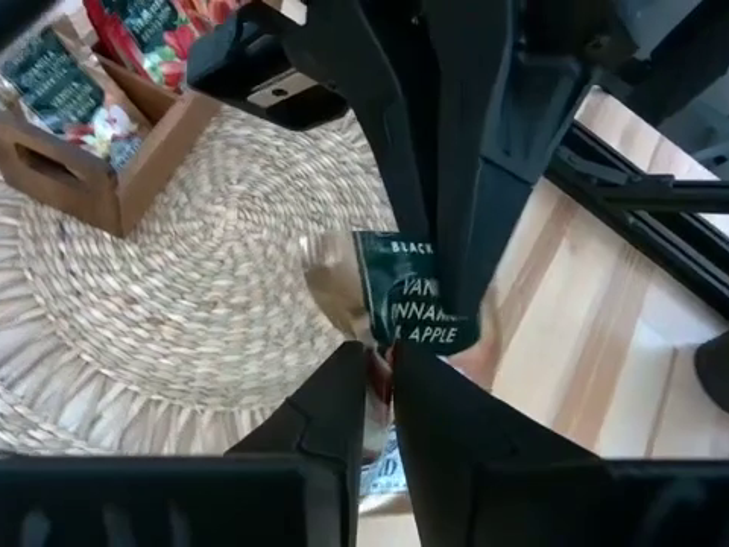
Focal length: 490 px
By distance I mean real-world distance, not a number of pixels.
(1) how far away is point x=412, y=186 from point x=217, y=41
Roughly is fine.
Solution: 85mm
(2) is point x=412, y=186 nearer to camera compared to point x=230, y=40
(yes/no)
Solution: Yes
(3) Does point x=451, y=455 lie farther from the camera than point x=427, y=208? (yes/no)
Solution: No
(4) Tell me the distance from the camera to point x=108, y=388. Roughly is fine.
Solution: 262mm
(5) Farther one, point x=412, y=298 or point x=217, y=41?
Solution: Point x=217, y=41
